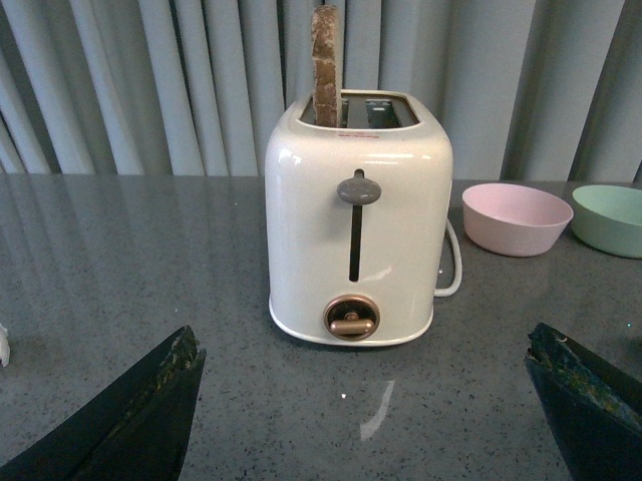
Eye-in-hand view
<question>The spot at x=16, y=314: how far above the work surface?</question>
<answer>0.0 cm</answer>
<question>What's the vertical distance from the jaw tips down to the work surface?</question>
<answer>15.4 cm</answer>
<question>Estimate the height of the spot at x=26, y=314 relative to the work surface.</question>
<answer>0.0 cm</answer>
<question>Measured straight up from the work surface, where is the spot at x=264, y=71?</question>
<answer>16.3 cm</answer>
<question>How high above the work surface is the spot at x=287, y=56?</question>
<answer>18.3 cm</answer>
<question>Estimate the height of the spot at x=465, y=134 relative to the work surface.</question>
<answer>7.5 cm</answer>
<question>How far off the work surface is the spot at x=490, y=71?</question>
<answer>16.7 cm</answer>
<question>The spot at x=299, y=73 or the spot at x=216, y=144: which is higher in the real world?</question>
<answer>the spot at x=299, y=73</answer>
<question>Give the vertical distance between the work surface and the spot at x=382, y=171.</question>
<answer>14.7 cm</answer>
